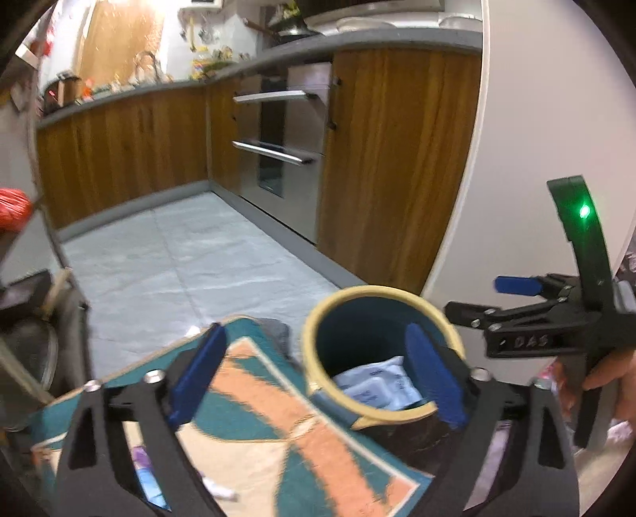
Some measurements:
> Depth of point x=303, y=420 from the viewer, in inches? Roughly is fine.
10 in
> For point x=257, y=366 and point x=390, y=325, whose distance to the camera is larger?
point x=390, y=325
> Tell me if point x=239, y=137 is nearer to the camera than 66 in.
yes
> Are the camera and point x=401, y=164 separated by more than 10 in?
yes
